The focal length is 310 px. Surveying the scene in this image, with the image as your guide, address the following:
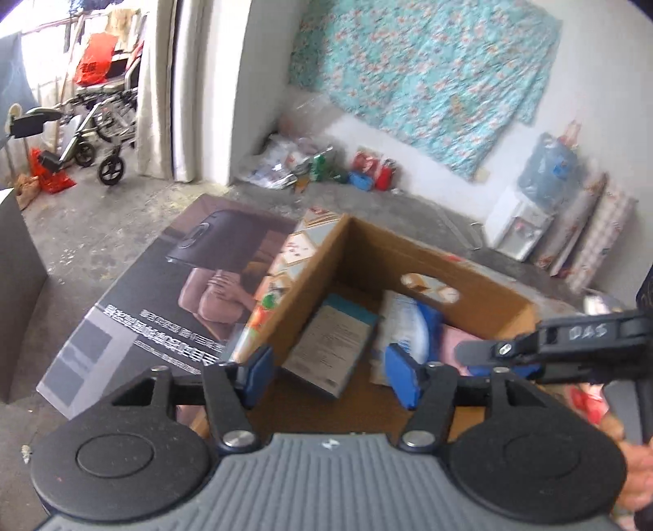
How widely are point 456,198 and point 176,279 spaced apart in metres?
1.612

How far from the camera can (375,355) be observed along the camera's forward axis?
0.335m

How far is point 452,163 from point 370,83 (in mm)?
615

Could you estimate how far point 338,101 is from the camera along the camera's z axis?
1.429 meters

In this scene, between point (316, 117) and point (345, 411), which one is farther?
point (316, 117)

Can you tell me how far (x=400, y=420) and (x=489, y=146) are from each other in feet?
5.127

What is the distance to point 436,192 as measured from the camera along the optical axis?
165.2cm

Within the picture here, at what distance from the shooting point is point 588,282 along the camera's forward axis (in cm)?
140.7

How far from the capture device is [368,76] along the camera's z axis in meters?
1.304

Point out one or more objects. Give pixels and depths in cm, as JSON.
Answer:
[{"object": "open cardboard box", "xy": [367, 249], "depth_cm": 37.8}, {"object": "large printed poster", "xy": [163, 294], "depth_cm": 40.5}, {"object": "white box", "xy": [518, 229], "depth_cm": 139.7}, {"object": "wheelchair", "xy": [102, 135], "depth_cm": 125.3}, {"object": "concrete floor", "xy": [123, 229], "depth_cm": 100.4}]

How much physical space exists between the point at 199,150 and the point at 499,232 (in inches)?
62.09

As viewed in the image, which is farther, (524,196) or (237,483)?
(524,196)

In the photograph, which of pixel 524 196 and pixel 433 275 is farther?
pixel 524 196

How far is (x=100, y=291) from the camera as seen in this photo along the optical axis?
0.795 metres

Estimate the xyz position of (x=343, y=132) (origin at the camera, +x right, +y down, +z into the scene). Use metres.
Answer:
(0.071, -0.797, 1.552)

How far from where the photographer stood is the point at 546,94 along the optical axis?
106.9 cm

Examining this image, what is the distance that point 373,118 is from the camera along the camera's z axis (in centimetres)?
145.3

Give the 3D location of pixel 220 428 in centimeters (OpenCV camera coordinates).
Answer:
(-2.5, 3.5, 6.1)
